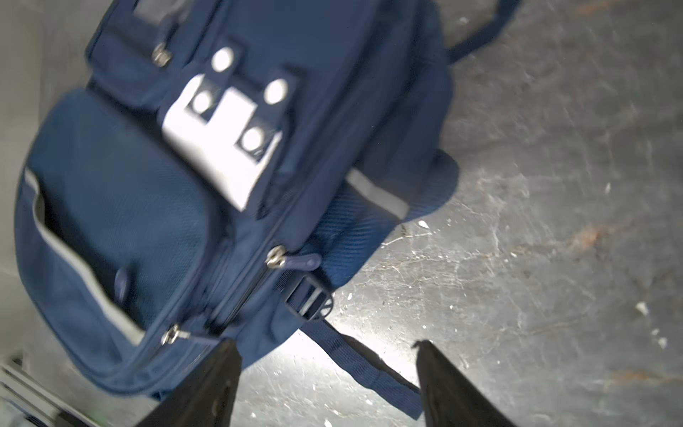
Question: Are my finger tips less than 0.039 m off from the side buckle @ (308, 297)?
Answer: No.

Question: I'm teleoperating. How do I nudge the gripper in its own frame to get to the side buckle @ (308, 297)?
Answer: Left by 0.019 m; down by 0.047 m; forward by 0.074 m.

